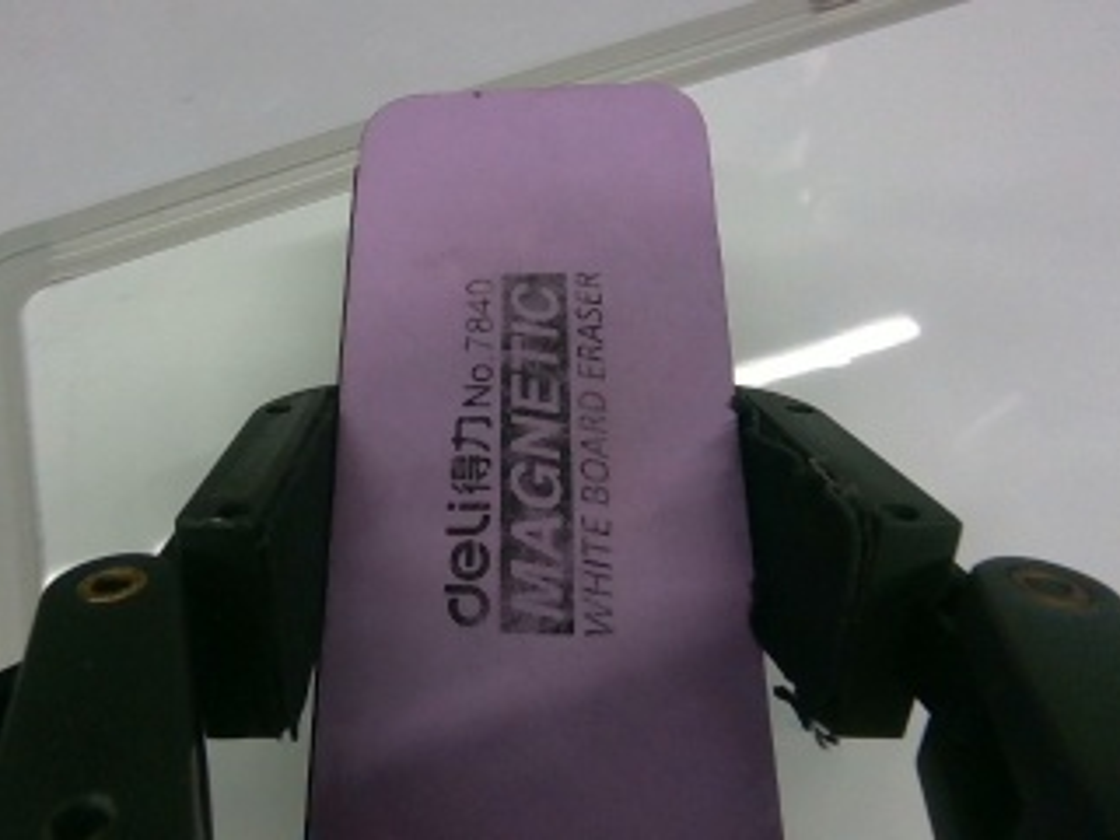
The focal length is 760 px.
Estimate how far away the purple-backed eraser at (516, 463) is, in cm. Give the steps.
Real size ≈ 4.4 cm
Endpoints: (337, 463), (736, 463)
Size in the image = 736 - 337 = 399 px
Distance = focal length × real size / size in the image = 760 × 4.4 / 399 = 8.4 cm
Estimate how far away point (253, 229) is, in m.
0.167
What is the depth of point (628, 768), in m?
0.075
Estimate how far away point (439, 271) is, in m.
0.094
